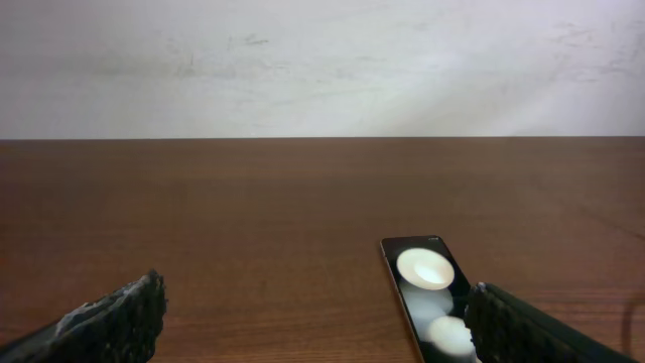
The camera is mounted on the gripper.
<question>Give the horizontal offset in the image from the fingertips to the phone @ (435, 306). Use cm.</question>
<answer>10.0 centimeters to the right</answer>
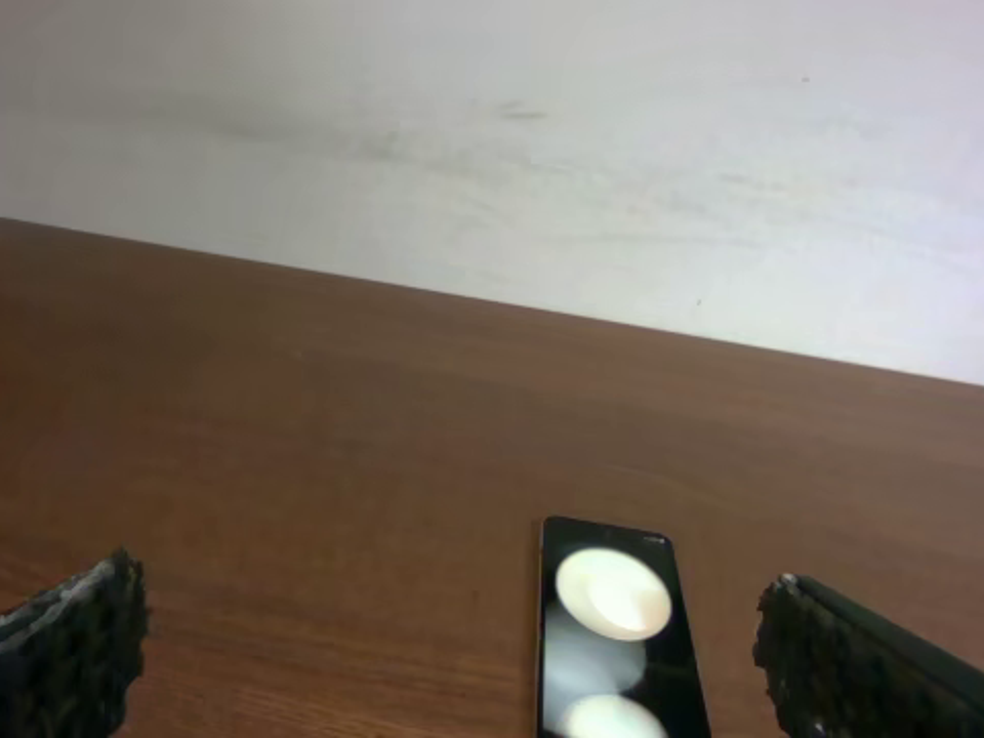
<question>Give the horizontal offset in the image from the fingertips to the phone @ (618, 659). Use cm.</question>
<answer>6.7 centimeters to the right</answer>
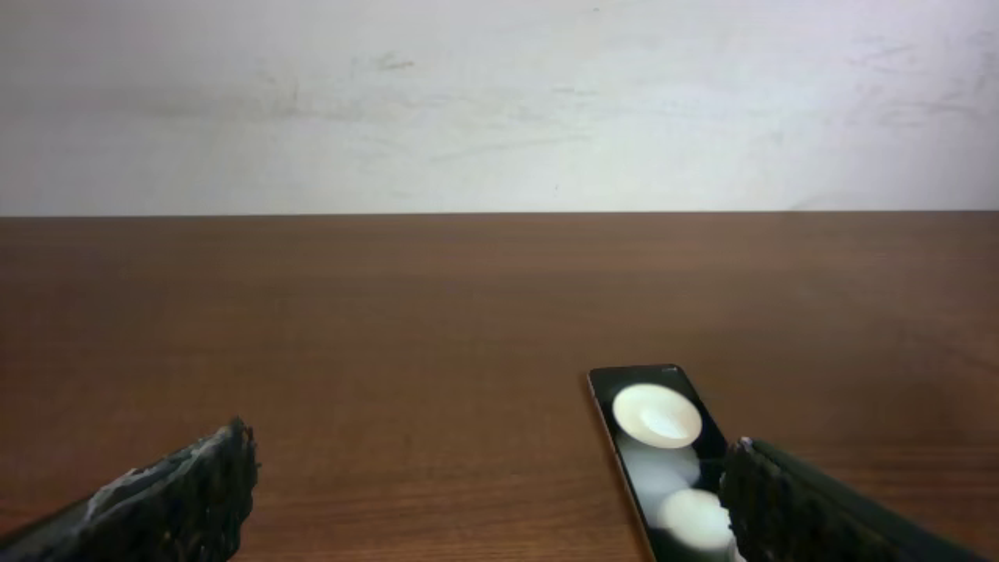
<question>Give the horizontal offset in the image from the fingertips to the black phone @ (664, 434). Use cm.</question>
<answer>10.2 centimeters to the right</answer>
